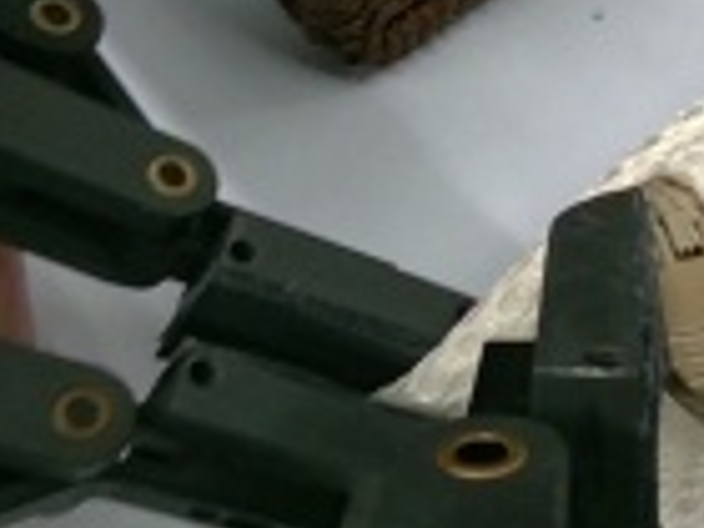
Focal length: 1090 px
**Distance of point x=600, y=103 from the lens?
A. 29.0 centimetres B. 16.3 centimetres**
B

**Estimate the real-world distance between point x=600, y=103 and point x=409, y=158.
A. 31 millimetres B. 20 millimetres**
A

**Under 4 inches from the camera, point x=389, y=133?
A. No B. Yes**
A

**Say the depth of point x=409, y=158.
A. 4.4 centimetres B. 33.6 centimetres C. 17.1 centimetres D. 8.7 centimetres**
C

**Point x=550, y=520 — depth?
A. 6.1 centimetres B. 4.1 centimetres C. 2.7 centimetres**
A

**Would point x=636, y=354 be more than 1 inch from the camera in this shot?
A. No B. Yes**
B

